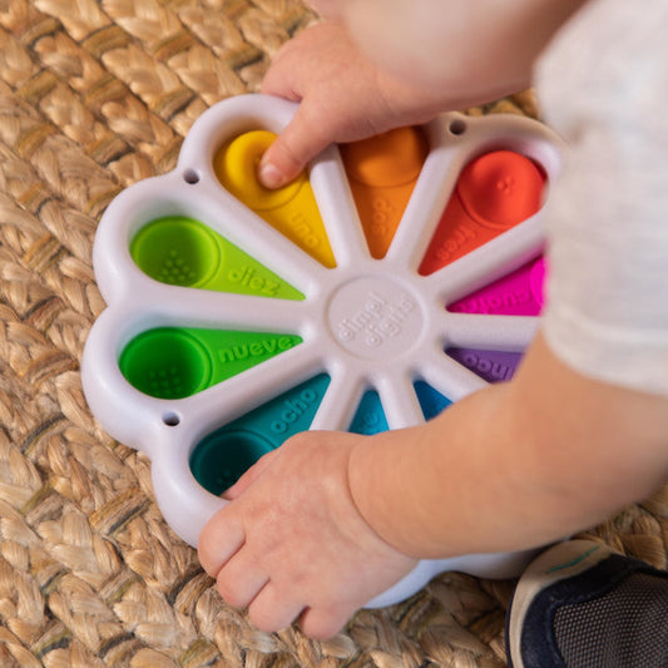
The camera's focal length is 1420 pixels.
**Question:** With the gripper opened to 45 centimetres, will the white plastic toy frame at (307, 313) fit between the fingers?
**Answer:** yep

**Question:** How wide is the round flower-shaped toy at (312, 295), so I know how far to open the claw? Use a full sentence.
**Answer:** The true width of the round flower-shaped toy at (312, 295) is 20.7 centimetres.

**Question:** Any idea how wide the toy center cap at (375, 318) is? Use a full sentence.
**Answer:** A gripper closing on the toy center cap at (375, 318) needs an opening of about 3.8 centimetres.

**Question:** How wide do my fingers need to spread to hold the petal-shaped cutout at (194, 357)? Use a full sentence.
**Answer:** The petal-shaped cutout at (194, 357) is approximately 2.5 centimetres in width.

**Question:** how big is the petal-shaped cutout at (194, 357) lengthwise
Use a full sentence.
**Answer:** Physically, the petal-shaped cutout at (194, 357) is about 7.1 centimetres in length.

